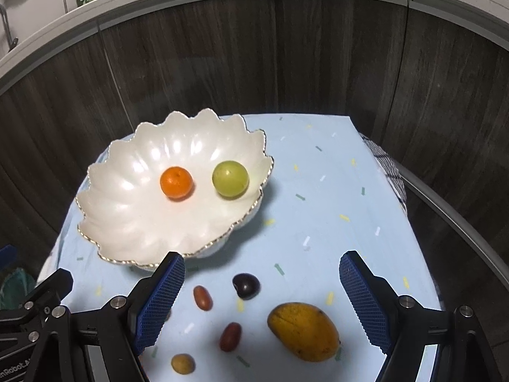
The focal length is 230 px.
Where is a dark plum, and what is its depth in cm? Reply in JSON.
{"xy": [246, 286], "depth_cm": 22.4}
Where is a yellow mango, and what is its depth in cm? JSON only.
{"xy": [303, 331], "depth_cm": 17.6}
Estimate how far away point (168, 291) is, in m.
0.089
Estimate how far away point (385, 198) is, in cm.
30.3
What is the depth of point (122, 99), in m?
0.448
